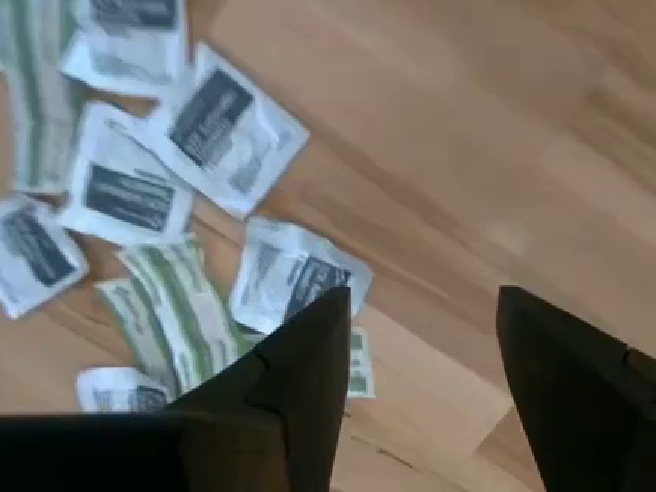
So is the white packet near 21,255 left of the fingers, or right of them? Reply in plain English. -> Easy: left.
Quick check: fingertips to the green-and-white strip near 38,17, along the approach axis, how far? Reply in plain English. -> About 4.5 in along the axis.
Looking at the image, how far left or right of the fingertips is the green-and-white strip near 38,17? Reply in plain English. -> From here, 5.9 in left.
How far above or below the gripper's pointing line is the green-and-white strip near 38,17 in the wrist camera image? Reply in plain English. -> Approximately 2.5 in up.
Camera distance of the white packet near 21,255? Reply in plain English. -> 8.6 in or so.
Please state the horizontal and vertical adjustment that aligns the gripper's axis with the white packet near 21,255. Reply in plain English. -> Move 6.9 in left and 1.4 in down.
